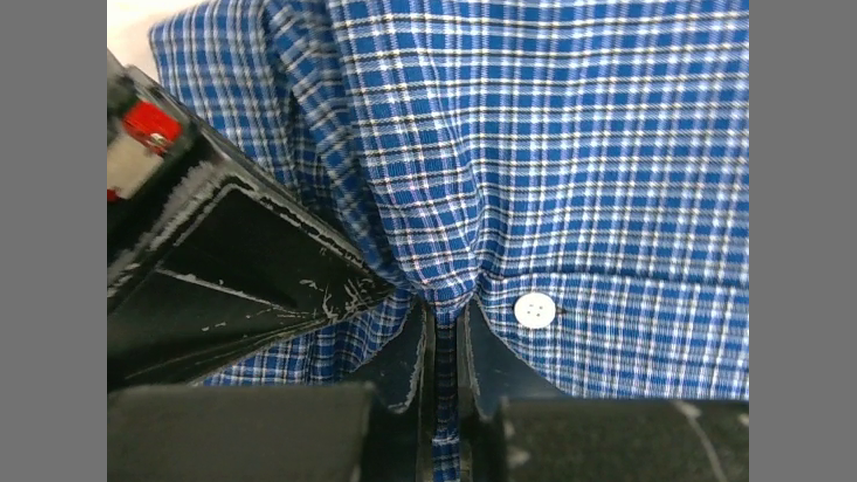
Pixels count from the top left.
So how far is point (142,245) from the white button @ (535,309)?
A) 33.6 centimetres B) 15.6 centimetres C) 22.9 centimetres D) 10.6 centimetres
D) 10.6 centimetres
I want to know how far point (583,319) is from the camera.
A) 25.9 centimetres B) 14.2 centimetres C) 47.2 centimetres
B) 14.2 centimetres
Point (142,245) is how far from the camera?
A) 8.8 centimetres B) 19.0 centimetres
A) 8.8 centimetres
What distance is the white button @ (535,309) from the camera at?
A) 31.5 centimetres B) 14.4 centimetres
B) 14.4 centimetres
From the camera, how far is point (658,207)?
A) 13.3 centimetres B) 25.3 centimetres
A) 13.3 centimetres
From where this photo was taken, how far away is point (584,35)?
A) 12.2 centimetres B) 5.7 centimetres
A) 12.2 centimetres
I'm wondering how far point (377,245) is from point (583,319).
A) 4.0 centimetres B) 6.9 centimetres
B) 6.9 centimetres
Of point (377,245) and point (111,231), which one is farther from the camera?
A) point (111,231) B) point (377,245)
B) point (377,245)
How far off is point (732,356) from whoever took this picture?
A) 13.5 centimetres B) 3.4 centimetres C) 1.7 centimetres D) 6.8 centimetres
A) 13.5 centimetres
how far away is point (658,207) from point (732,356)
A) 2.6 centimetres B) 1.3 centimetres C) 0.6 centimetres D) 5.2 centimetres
D) 5.2 centimetres
